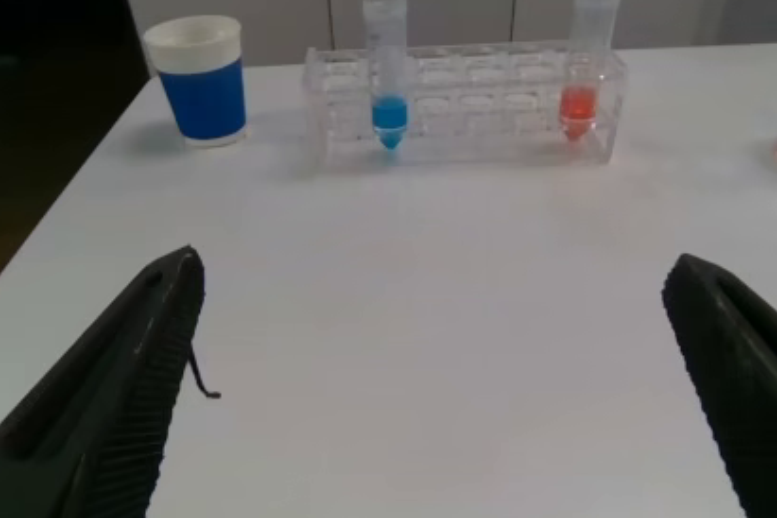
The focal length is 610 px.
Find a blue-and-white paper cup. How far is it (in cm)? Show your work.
Position in the image: (191, 42)
Endpoints: (190, 18), (199, 144)
Apparent size = sqrt((199 - 190)^2 + (144 - 18)^2) = 126 px
Physical size: about 10.5 cm
Distance = focal length * physical size / apparent size = 610 * 10.5 / 126 = 50.8 cm
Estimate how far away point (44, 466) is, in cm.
7.2
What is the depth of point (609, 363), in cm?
32.4
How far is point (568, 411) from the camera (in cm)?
30.3
